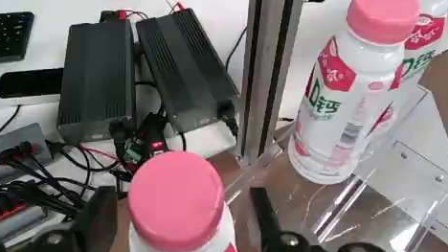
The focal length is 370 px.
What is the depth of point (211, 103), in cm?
60.6
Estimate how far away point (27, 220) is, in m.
0.525
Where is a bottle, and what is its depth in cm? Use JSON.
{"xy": [353, 74], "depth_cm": 24.9}
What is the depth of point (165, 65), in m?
0.659
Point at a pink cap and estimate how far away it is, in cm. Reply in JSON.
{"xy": [177, 195], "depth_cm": 15.0}
